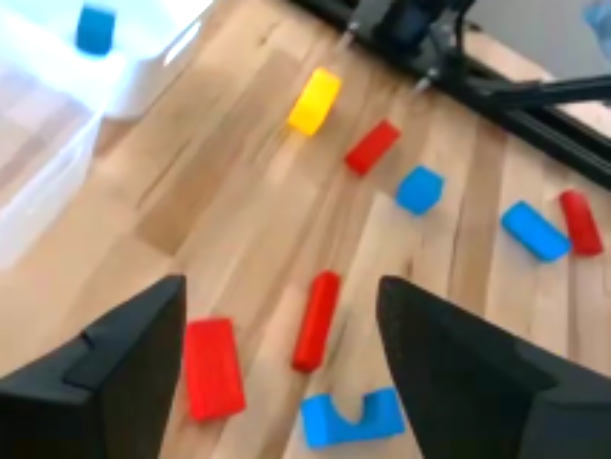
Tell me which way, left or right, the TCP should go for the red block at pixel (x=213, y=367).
left
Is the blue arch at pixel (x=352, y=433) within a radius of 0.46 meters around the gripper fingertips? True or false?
true
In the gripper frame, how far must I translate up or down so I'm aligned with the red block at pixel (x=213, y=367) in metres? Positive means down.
+0.133
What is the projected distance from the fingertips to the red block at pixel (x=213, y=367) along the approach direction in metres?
0.149
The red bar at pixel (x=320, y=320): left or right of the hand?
right
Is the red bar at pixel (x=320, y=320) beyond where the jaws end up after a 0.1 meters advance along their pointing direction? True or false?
true
